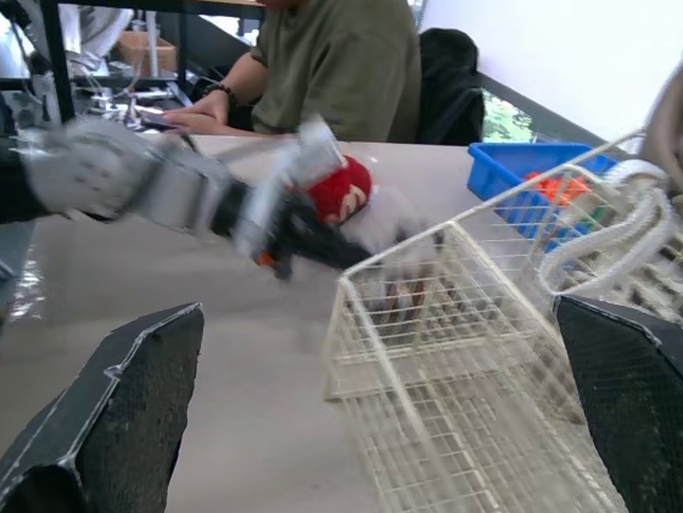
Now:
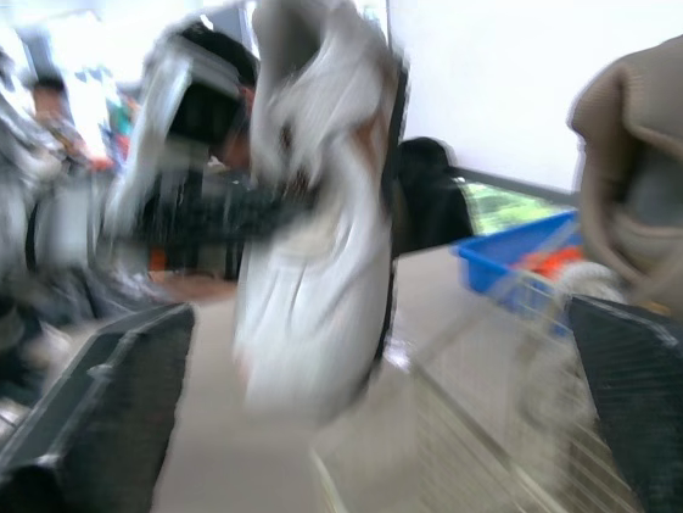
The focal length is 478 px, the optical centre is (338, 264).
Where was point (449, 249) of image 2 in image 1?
[460, 150]
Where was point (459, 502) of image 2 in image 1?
[443, 359]
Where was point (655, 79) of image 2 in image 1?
out of view
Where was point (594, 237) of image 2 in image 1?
[661, 143]
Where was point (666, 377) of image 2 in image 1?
on the gripper
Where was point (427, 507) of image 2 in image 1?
[415, 358]
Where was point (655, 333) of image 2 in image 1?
on the gripper
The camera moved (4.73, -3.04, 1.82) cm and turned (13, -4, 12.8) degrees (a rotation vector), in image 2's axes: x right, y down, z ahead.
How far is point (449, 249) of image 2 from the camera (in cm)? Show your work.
In image 1: (460, 150)
Lens distortion: small
Without the rotation = (460, 150) rotated by (-13, 4, -12.8) degrees = (475, 231)
Shift in x = 475 − 449 = 26 px
Pixels from centre = 475 − 338 = 137 px
Depth = (focal length × move right − pixels from centre × move ahead) / shift = (478 × 4.73 − 137 × 1.82) / 26 = (2260.94 − 249.34) / 26 = 2011.6 / 26 = 77.4 cm
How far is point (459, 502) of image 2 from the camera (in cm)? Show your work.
In image 1: (443, 359)
Lens distortion: small
Without the rotation = (443, 359) rotated by (-13, 4, -12.8) degrees = (520, 449)
Shift in x = 520 − 459 = 61 px
Pixels from centre = 520 − 338 = 182 px
Depth = (focal length × move right − pixels from centre × move ahead) / shift = (478 × 4.73 − 182 × 1.82) / 61 = (2260.94 − 331.24) / 61 = 1929.7 / 61 = 31.6 cm
